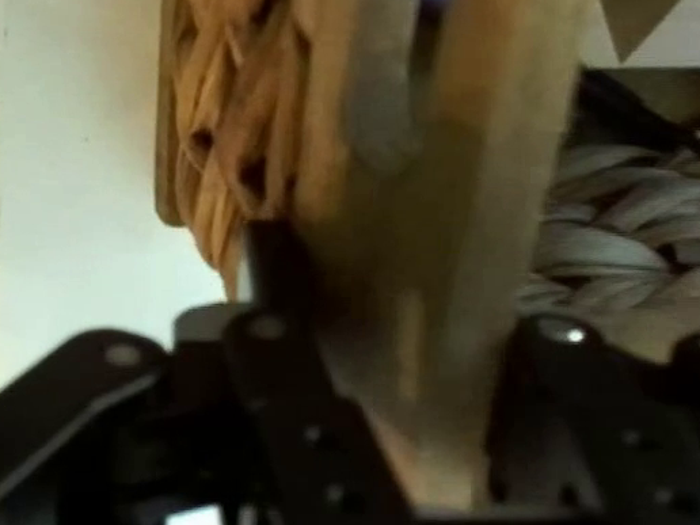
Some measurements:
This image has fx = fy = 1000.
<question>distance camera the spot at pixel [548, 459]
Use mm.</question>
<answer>113 mm</answer>
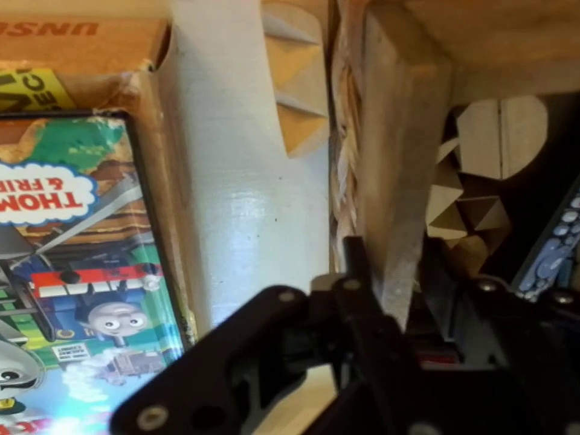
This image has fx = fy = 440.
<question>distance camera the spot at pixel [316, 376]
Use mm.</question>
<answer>446 mm</answer>
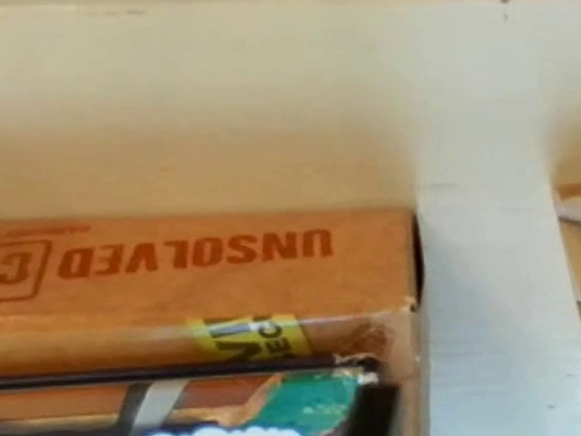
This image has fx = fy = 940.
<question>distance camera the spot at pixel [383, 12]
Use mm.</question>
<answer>260 mm</answer>
